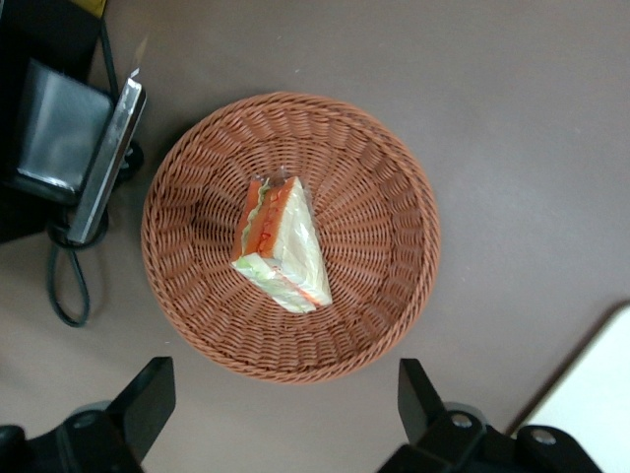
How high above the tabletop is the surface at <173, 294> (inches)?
Approximately 1.8 in.
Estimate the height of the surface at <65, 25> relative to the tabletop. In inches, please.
Approximately 2.1 in.
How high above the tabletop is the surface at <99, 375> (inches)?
Approximately 0.0 in.
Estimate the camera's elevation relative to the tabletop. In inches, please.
Approximately 16.4 in.
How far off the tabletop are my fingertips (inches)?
Approximately 10.6 in.
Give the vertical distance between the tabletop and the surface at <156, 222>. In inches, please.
Approximately 2.0 in.
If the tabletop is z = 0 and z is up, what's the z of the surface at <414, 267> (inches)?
Approximately 1.9 in.
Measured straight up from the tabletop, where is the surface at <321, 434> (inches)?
Approximately 0.0 in.
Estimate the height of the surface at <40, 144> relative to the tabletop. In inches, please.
Approximately 2.6 in.
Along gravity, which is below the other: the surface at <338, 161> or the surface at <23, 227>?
The surface at <338, 161>.
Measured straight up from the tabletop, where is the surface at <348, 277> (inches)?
Approximately 0.7 in.
